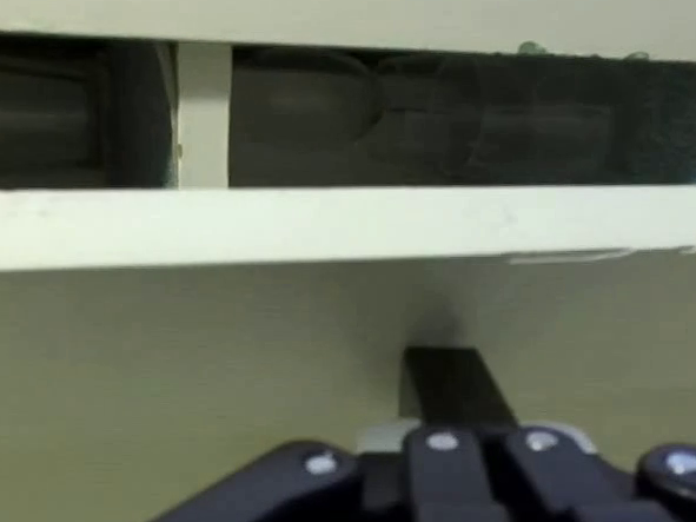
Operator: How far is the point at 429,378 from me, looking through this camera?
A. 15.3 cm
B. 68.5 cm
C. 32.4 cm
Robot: A
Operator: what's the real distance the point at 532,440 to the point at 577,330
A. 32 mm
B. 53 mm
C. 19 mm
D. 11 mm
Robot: B
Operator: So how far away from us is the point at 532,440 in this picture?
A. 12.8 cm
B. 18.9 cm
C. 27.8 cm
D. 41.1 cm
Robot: A
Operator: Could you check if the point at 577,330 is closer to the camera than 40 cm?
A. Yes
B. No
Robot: A
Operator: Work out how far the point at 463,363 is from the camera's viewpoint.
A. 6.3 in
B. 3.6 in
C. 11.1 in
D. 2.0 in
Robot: A
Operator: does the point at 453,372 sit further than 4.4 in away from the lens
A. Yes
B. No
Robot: A
